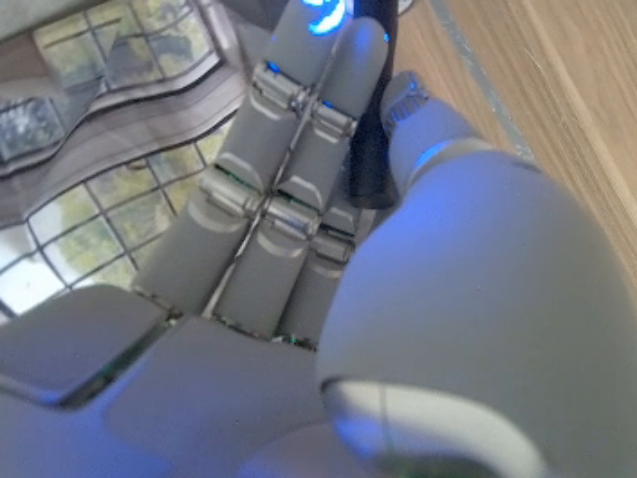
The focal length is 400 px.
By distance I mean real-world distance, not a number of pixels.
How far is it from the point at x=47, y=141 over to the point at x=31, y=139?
1.9 centimetres
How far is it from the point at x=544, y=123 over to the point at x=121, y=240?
49.2 centimetres
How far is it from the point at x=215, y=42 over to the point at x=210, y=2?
5.3 centimetres
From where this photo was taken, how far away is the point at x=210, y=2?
58.7 centimetres
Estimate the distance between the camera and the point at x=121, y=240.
50.4 centimetres
